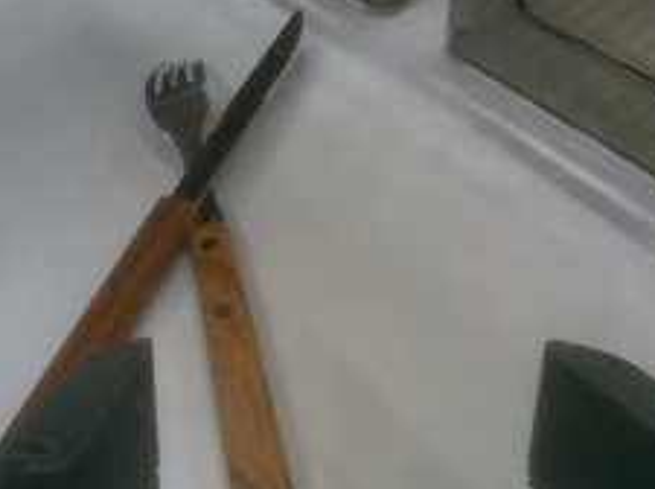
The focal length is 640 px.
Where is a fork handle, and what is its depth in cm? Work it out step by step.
Location: (260, 478)
Edges: (214, 370), (260, 362)
Span in the image = √((260 - 214)² + (370 - 362)²) = 47 px
Physical span ≈ 1.3 cm
Depth = focal length × physical span / span in the image = 640 × 1.3 / 47 = 17.7 cm
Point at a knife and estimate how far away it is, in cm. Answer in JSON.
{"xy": [106, 324], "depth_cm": 19.1}
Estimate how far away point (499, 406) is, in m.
0.177
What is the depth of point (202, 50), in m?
0.274
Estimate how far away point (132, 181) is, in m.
0.239
